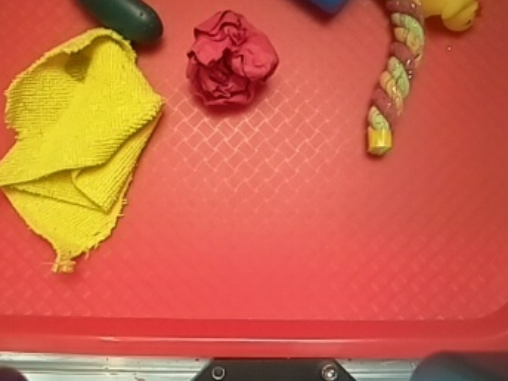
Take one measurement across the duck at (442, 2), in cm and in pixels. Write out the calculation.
Actual size ≈ 3.0 cm
Edges: (421, 2), (477, 2)
Apparent size = 477 - 421 = 56 px
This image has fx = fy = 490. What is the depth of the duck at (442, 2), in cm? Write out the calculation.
Distance = focal length × actual size / apparent size = 490 × 3.0 / 56 = 26.2 cm
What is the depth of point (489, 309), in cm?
26.0
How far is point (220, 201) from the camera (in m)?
0.265
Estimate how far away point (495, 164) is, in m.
0.266
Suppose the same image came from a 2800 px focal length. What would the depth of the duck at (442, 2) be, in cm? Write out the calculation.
Distance = focal length × actual size / apparent size = 2800 × 3.0 / 56 = 150.0 cm
